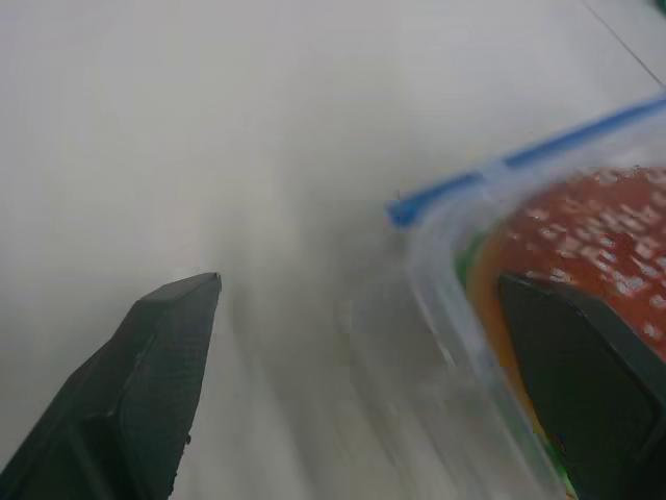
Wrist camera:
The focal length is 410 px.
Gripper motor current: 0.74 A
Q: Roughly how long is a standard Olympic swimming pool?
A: 50 metres
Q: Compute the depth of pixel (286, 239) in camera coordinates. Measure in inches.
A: 5.0
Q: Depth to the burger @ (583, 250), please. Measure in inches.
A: 4.3
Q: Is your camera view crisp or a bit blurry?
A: The view is somewhat blurry and softly focused.
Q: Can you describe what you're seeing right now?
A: Two dark gripper fingers are over a pale surface, with a clear plastic container with a blue edge on the right holding what looks like a burger.
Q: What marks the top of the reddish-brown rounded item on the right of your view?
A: Small pale specks
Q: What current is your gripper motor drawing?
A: The gripper motor is drawing 0.74 A.
